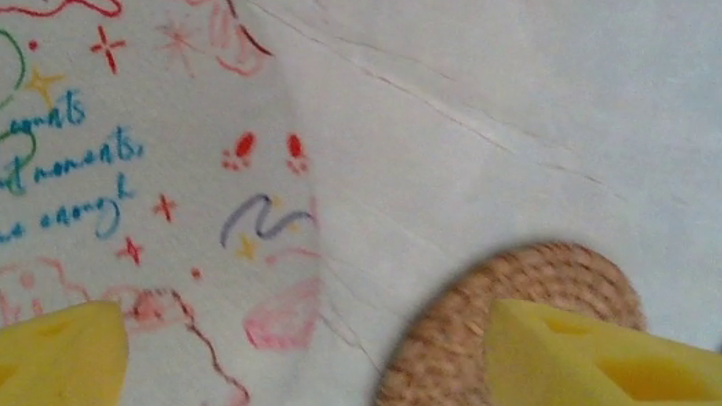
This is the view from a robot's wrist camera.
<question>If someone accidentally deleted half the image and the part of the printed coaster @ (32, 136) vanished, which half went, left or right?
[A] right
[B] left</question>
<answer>B</answer>
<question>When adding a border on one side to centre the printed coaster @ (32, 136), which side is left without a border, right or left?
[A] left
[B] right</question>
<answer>B</answer>
